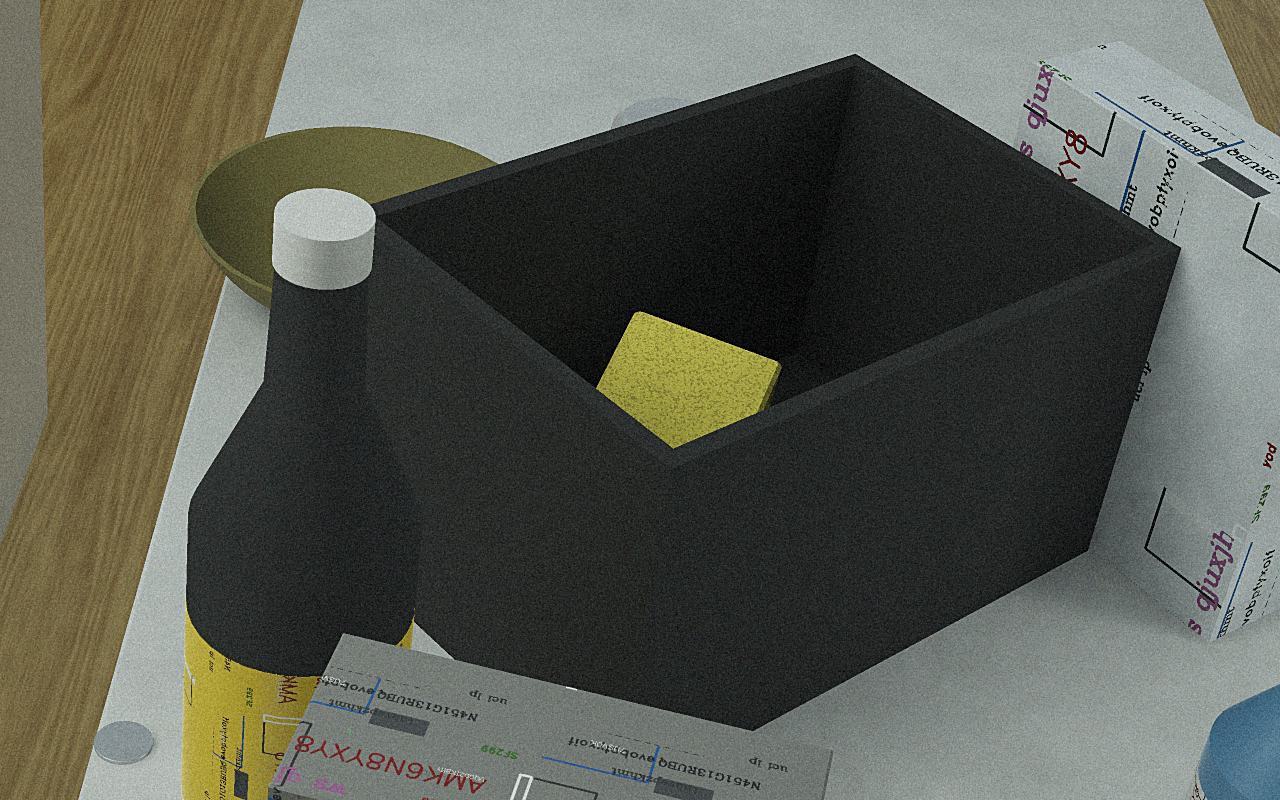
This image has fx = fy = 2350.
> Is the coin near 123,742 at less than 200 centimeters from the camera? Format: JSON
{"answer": true}
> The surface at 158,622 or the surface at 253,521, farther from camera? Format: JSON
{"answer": "surface at 158,622"}
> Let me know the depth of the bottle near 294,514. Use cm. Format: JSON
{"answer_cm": 72.9}
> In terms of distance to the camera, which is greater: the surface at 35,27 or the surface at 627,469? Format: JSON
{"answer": "surface at 35,27"}
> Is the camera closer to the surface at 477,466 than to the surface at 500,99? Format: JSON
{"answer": true}
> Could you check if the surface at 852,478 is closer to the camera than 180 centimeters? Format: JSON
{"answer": true}
